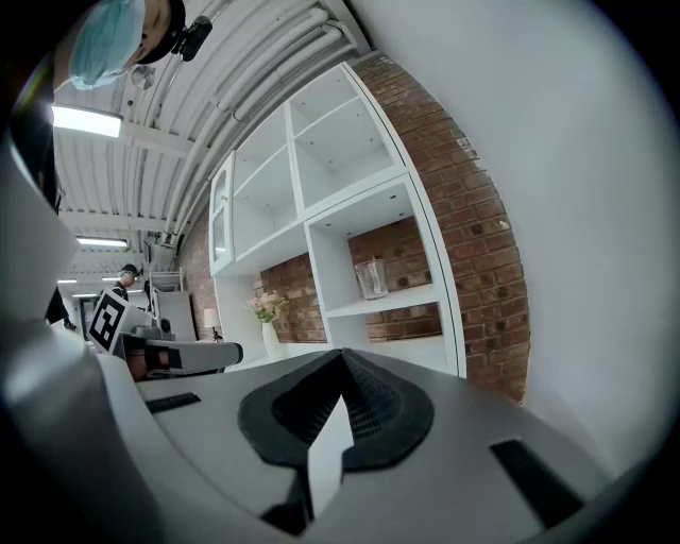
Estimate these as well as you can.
[request] How far away does the cup seen at column 372, row 279 sit from the point where this was shot? A rough figure will do. Say it as you would aloud.
[reply] Three hundred ninety-six millimetres
[request] Tell me the distance between the cup seen at column 372, row 279 and the spot at column 395, row 275. A rough figure will do. Say it as you would aloud.
[reply] Two hundred forty-eight millimetres
[request] How far is the spot at column 350, row 162 from me, looking through this camera? A rough figure will do. Say it as you would aloud.
[reply] Six hundred seventeen millimetres
